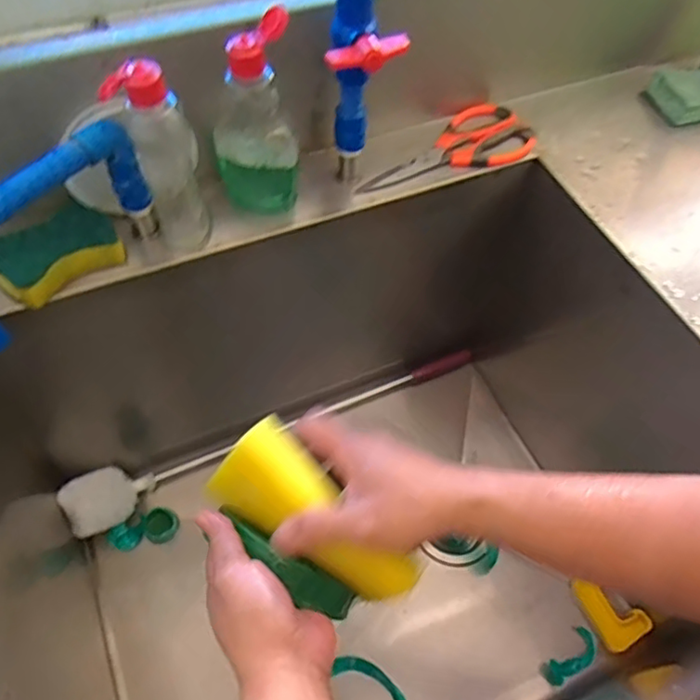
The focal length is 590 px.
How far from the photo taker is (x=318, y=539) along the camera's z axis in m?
0.37

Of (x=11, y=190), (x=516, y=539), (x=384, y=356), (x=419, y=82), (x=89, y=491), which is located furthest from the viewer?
(x=384, y=356)

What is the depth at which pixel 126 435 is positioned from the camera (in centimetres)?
79.0

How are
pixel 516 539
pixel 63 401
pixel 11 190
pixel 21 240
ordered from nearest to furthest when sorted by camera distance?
pixel 516 539
pixel 11 190
pixel 21 240
pixel 63 401

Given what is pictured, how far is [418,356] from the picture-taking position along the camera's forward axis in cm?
100.3

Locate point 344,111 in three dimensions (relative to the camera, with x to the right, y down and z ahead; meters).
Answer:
(-0.004, -0.208, 0.519)

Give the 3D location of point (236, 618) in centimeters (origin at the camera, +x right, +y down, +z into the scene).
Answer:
(-6.6, 15.7, 34.6)

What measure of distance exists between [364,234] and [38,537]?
57.5 centimetres

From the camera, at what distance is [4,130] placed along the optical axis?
0.46 m

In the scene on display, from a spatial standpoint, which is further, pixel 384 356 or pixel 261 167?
pixel 384 356

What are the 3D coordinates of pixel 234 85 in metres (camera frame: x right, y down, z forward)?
(-0.089, -0.204, 0.459)

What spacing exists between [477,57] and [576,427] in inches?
18.99

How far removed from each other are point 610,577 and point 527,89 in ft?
1.96

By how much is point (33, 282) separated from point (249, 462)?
0.25 m

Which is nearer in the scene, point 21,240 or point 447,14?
point 21,240

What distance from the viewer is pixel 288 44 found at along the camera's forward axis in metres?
0.52

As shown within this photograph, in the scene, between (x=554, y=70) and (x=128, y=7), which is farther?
(x=554, y=70)

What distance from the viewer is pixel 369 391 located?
0.88 meters

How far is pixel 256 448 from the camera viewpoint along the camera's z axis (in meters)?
0.39

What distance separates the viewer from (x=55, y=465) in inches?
28.52

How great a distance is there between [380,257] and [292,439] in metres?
0.54

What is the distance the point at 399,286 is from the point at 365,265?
0.06m

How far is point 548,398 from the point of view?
84.9cm
